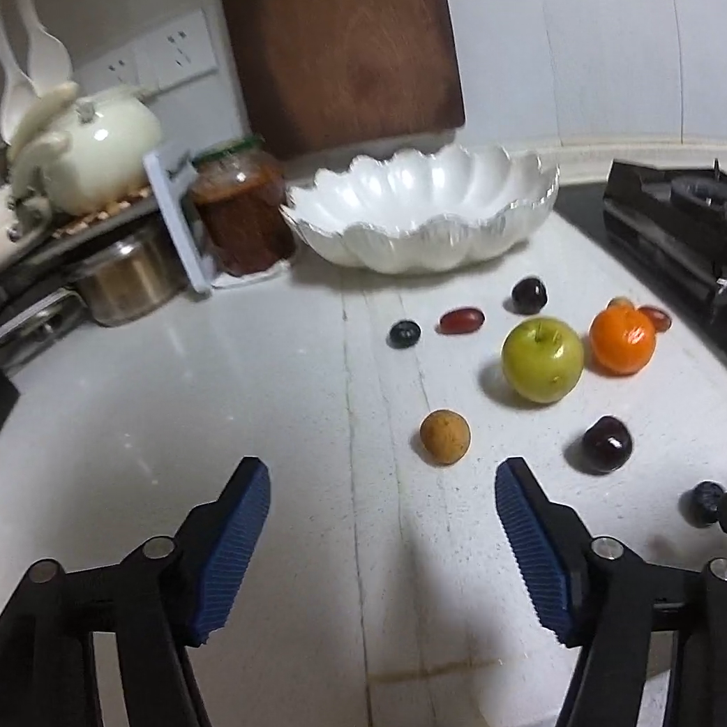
If the left and right halves of the photo were swapped, would the green apple located at (x=542, y=359) end up in the right half?
no
Splitting the image down the middle, would the right piece hold less or more of the red jar located at (x=244, y=215) than the left piece?
less
If paint floods the photo upward from the bottom, does the red jar located at (x=244, y=215) stay clear of it longer than the tan longan located at (x=444, y=436)?
yes
To get the red jar located at (x=244, y=215) sliding toward the green apple located at (x=542, y=359), which side of it do I hit, left or right, camera view?
left
